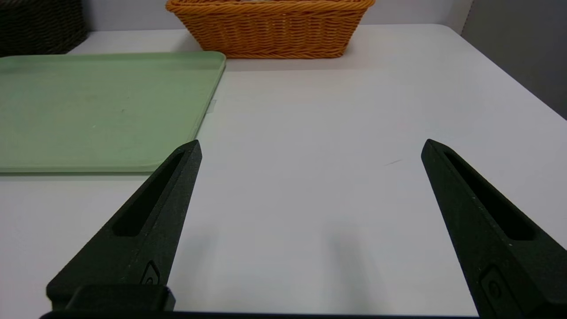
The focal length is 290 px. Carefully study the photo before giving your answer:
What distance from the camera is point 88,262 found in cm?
6.4

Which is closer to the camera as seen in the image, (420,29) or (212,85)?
(212,85)

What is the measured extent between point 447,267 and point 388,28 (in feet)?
1.659

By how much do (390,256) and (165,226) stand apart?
0.167m

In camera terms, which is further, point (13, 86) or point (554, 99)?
point (554, 99)

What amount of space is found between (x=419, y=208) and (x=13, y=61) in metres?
0.621

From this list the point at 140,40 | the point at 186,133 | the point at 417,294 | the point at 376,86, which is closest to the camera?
the point at 417,294

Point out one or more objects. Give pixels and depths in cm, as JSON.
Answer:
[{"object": "orange basket", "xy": [270, 31], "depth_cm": 41.7}]

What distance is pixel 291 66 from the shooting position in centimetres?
44.1

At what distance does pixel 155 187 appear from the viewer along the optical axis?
9.1cm

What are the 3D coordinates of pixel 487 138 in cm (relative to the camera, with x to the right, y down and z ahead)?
(21.0, -2.4, 29.7)

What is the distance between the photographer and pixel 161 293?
5.7 cm

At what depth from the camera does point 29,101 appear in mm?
380

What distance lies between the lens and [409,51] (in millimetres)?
473

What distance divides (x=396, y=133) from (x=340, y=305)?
0.196 metres

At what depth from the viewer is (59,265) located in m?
0.203

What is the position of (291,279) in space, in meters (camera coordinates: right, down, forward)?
(0.004, 0.079, 0.191)

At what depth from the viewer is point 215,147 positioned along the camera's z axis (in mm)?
299
